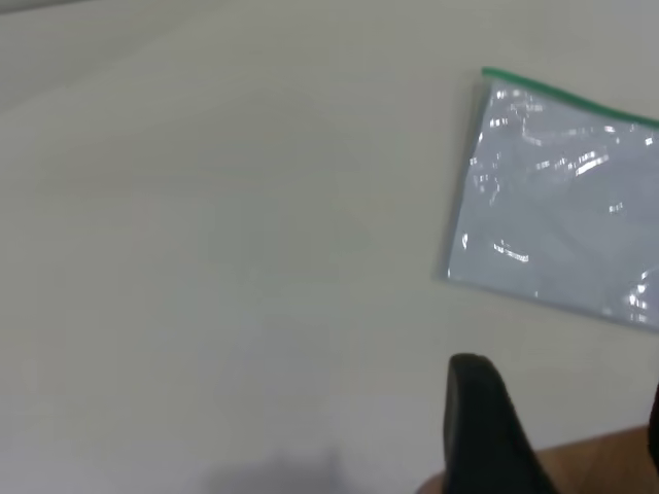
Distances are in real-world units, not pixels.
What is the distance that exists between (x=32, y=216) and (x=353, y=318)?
337 mm

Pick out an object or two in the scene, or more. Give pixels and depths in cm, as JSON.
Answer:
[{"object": "bag", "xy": [561, 206], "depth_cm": 65.8}]

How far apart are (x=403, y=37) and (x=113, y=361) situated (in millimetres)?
461

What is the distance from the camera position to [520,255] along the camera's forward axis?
2.110ft

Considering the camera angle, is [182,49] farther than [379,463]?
Yes

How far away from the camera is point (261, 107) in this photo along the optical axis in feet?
2.235

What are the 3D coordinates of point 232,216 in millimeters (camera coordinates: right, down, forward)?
(-107, -39, 646)

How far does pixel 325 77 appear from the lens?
693 mm

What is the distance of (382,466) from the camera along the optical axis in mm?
581

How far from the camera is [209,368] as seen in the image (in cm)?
60.1

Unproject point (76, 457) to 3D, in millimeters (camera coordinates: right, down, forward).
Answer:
(-234, 183, 574)

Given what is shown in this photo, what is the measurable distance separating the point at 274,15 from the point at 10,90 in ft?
0.962

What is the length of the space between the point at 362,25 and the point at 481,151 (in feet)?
0.650

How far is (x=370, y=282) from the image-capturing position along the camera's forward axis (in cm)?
63.2

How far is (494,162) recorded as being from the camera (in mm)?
671

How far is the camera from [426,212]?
65.4 centimetres
